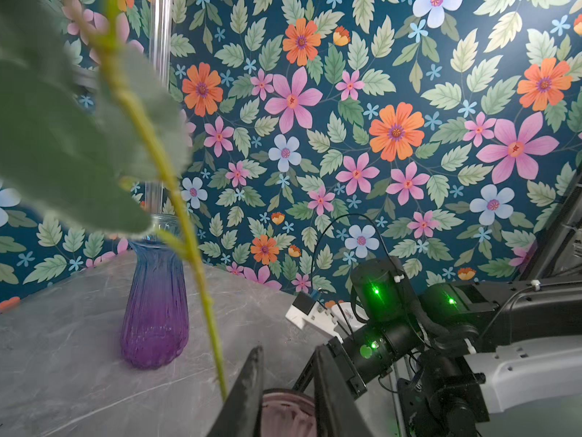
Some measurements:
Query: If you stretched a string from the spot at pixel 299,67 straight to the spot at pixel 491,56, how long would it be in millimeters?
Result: 404
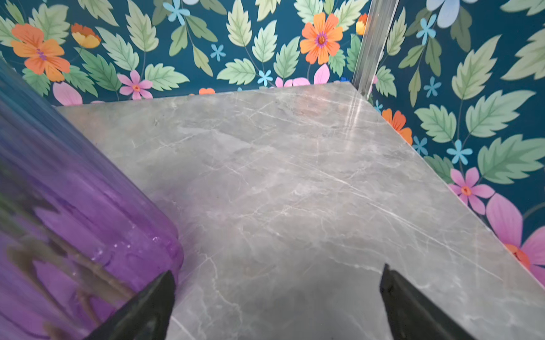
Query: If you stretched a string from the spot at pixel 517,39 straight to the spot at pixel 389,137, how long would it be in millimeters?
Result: 161
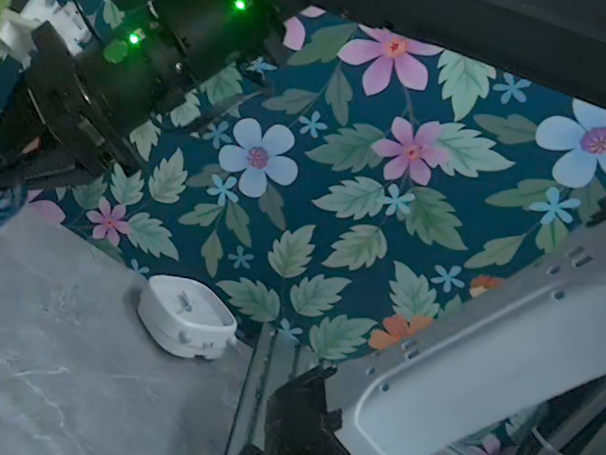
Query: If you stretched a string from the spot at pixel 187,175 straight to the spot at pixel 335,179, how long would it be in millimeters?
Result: 175
